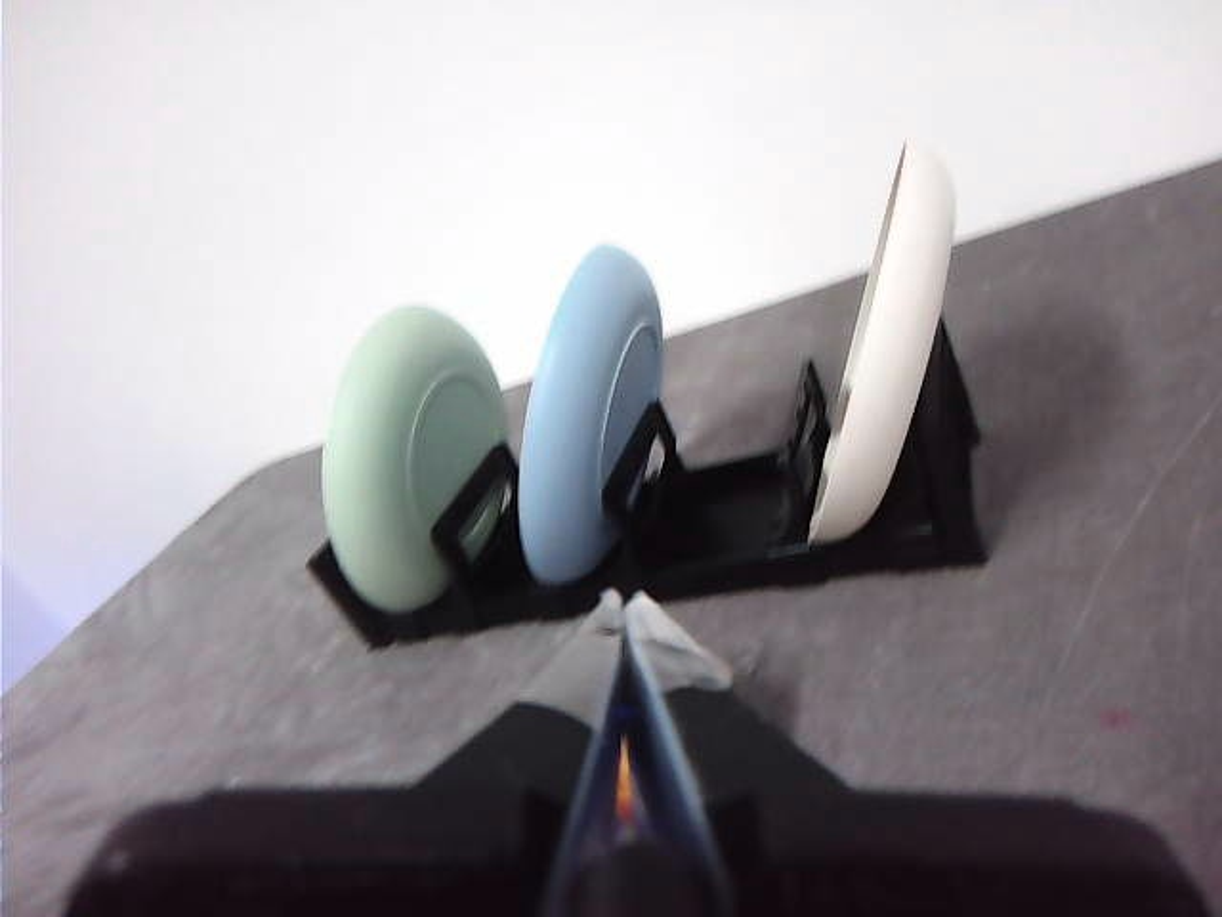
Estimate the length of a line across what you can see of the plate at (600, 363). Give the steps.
Physical size ≈ 17.8 cm
Opposite edges: (541, 581), (633, 260)
Size in the image = √((633 − 541)² + (581 − 260)²) = 334 px
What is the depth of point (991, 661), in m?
0.354
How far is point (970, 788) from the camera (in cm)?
31.2
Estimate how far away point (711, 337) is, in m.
0.789
